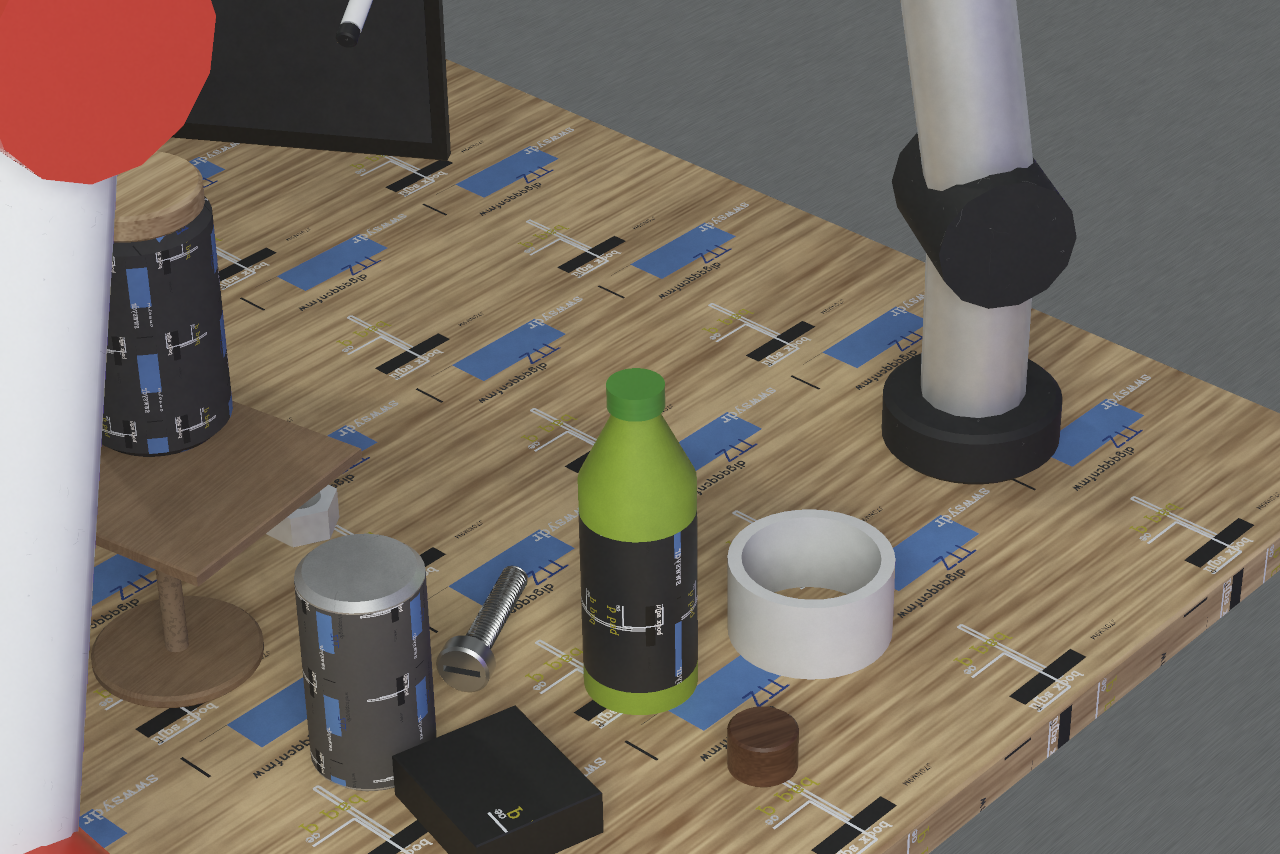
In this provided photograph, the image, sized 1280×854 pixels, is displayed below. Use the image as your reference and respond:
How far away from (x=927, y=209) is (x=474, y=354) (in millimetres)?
342

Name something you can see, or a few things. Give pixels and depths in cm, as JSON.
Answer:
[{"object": "cylinder", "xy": [762, 746], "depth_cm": 156.4}, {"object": "bottle", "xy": [638, 555], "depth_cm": 156.9}]

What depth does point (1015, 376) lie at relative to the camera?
179.4cm

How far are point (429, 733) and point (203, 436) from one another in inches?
7.74

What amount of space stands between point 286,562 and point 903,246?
6.396 feet

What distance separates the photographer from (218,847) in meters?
1.545

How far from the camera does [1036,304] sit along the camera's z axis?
3.492m

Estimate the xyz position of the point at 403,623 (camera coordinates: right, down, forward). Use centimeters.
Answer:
(-11.8, 9.8, 152.5)

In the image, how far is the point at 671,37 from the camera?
407.2 cm

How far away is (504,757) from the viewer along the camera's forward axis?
1.557 m

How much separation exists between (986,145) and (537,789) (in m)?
0.446

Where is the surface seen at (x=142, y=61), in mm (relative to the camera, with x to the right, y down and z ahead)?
(-187, -137, 1149)

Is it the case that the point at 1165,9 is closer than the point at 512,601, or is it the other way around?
the point at 512,601

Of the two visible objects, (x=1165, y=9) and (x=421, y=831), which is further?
(x=1165, y=9)

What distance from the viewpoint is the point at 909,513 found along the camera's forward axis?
1.779 metres

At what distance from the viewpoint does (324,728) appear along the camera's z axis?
5.120 ft

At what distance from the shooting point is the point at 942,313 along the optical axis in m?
1.770

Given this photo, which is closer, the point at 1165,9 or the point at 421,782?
the point at 421,782
